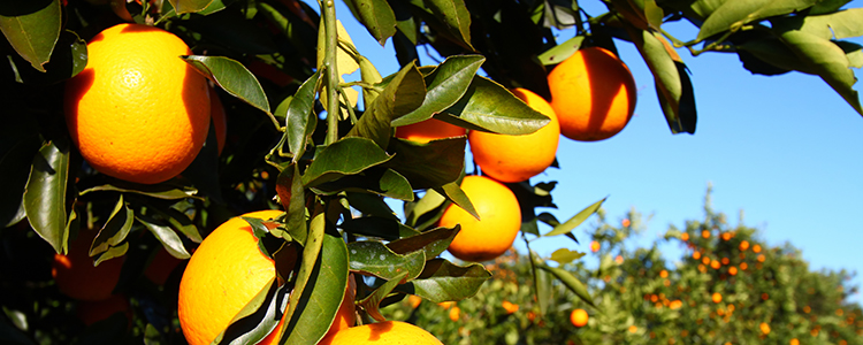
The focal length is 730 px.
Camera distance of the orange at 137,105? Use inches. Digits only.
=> 15.2
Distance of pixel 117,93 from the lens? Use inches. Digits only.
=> 15.2
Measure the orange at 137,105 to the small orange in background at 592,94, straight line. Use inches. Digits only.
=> 12.7
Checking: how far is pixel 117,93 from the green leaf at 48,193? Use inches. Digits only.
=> 2.8
